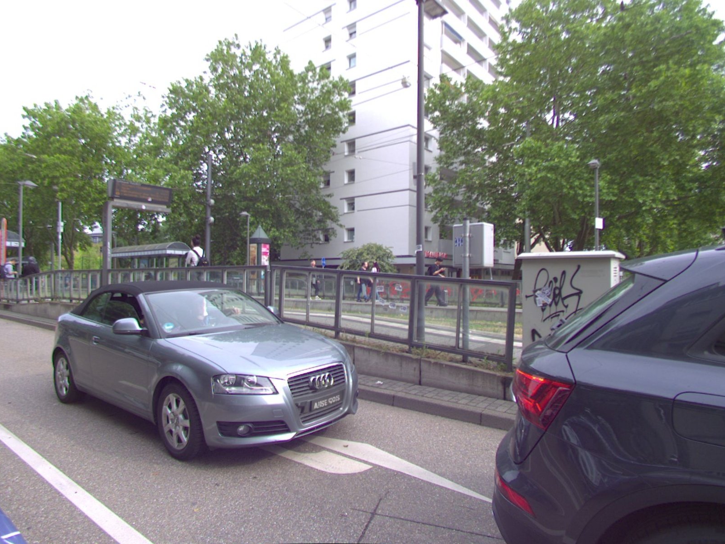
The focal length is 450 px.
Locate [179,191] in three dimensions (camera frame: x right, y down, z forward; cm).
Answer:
(-1443, -616, 3473)

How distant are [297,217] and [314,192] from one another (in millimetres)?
7580

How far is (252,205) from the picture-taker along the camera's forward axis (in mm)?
35949

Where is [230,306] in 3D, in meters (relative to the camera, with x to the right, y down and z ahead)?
(-1.46, 0.37, 4.92)

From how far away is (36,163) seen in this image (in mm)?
41765

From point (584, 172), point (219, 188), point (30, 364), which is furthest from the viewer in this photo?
point (219, 188)

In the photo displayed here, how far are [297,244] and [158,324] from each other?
35079mm

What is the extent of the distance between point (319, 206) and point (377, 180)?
6021 millimetres

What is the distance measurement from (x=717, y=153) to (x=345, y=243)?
28295 millimetres

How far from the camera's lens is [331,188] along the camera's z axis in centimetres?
4510

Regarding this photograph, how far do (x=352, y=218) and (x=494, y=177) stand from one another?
13.1m

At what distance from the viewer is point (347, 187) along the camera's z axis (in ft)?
144

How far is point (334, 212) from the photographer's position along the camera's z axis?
4485 cm

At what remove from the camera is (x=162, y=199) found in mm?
12189

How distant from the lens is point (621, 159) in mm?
26470

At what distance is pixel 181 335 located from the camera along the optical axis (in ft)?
18.5

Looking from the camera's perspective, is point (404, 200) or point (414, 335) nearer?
point (414, 335)

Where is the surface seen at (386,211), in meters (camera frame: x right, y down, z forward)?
(2.11, -5.31, 41.00)

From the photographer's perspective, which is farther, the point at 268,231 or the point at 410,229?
the point at 410,229

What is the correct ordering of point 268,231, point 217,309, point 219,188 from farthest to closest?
point 219,188
point 268,231
point 217,309

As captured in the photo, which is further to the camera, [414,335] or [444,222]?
[444,222]

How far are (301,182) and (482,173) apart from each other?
44.4ft

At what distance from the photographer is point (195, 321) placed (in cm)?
513
